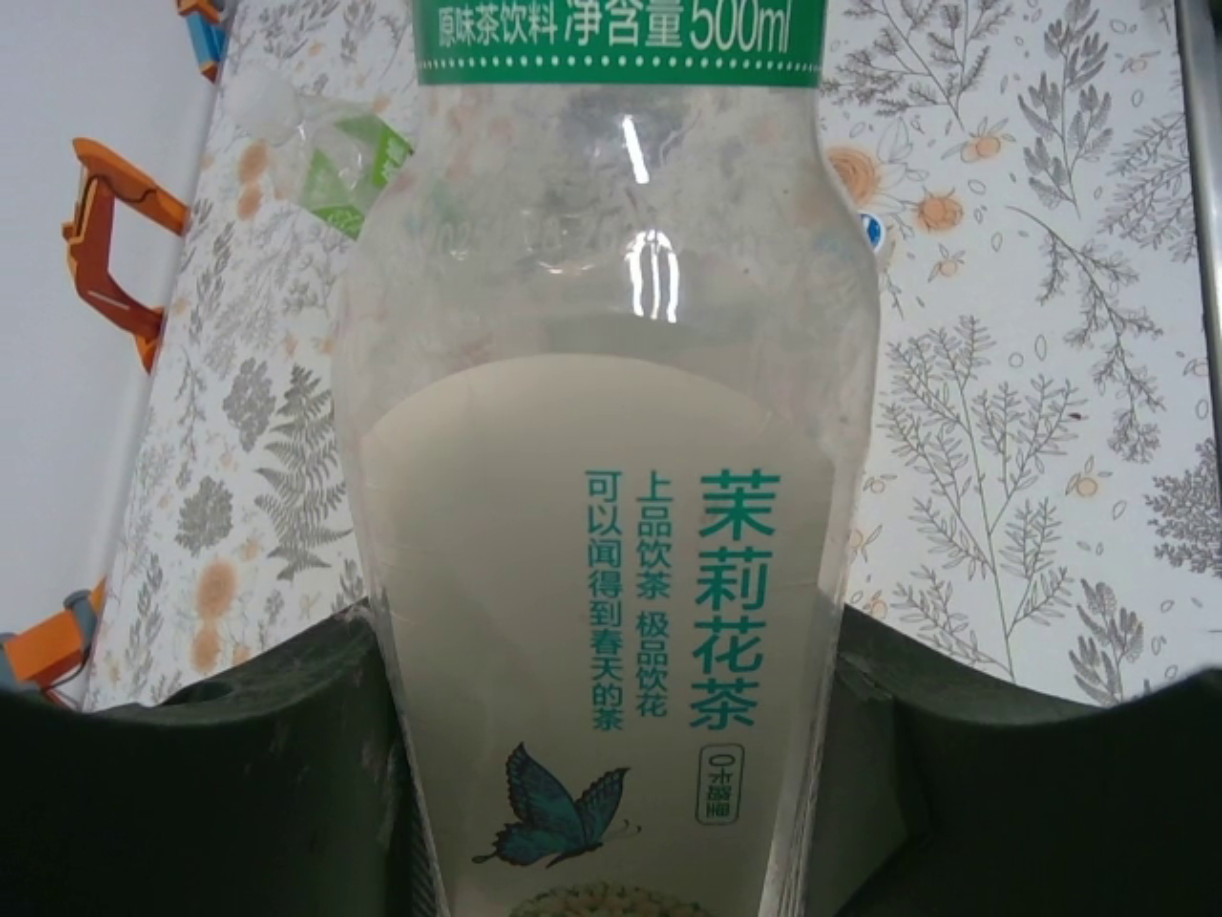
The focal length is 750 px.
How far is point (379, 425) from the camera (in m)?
0.073
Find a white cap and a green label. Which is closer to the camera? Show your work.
White cap: pixel (260, 94), depth ≈ 57.4 cm
Green label: pixel (676, 42), depth ≈ 6.1 cm
Depths: 6.1 < 57.4
Closer: green label
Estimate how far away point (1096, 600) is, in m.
0.299
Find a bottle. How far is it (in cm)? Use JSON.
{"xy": [608, 352], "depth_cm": 6.5}
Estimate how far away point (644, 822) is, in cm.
8.3
